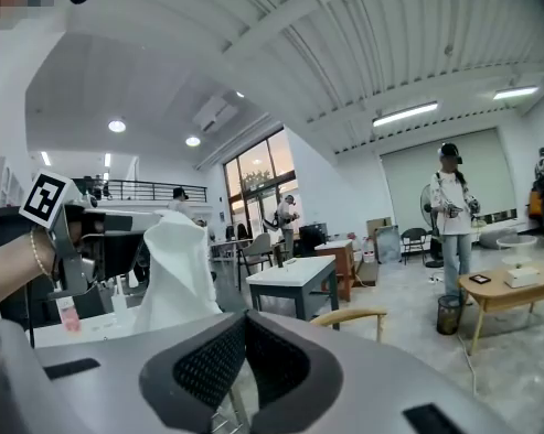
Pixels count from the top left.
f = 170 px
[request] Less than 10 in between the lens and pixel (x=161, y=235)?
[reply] Yep.
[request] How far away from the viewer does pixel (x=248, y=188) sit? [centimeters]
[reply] 657.3 cm.
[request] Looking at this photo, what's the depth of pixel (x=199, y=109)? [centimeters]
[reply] 511.9 cm.
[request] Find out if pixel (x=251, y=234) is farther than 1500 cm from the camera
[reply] Nope.
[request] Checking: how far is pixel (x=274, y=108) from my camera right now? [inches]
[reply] 80.0 in.
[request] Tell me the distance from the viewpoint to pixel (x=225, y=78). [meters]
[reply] 1.374 m.
